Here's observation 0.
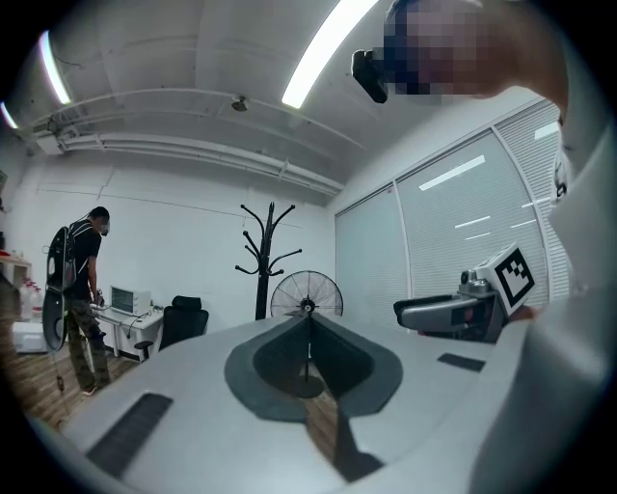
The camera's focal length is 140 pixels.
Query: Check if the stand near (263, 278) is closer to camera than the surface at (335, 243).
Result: Yes.
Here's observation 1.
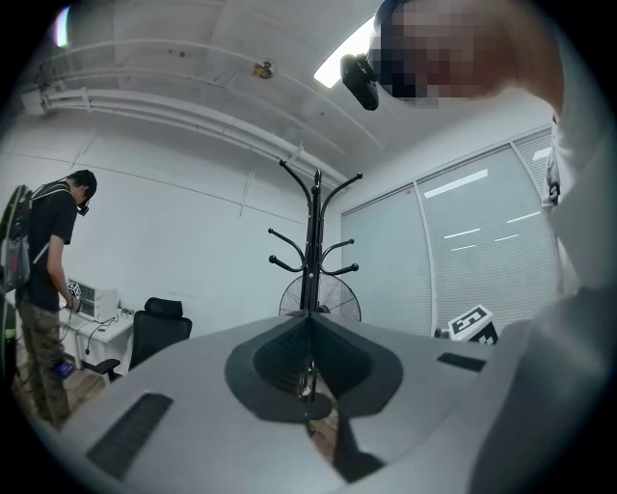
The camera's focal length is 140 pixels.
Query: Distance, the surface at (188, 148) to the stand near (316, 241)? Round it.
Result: 2.1 metres.
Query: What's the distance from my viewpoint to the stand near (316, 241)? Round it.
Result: 0.4 metres.
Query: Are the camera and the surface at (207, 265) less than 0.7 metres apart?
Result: No.
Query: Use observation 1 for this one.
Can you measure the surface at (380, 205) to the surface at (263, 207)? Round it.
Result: 1.4 metres.
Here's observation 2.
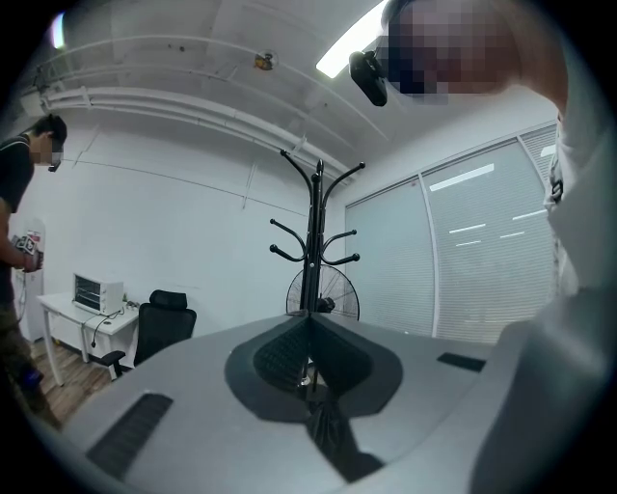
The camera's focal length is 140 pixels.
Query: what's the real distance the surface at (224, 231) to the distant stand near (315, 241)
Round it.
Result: 1.3 metres.
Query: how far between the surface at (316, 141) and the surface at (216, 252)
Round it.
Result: 2.2 metres.
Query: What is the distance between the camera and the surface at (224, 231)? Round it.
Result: 1.4 metres.
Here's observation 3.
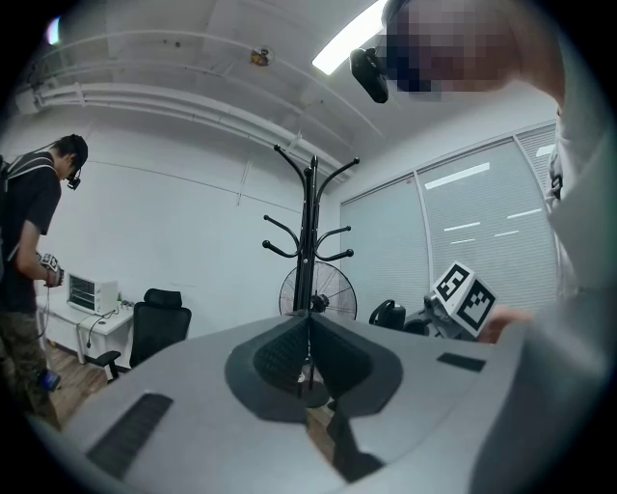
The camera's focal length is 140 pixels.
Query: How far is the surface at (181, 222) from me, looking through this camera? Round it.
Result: 1.2 metres.
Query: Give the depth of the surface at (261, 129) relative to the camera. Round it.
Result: 1.3 metres.
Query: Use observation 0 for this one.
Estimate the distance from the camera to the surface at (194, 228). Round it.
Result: 1.6 metres.
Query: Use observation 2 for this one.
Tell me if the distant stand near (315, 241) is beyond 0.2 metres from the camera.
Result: Yes.
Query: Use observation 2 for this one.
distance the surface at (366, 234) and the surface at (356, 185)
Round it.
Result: 0.8 metres.
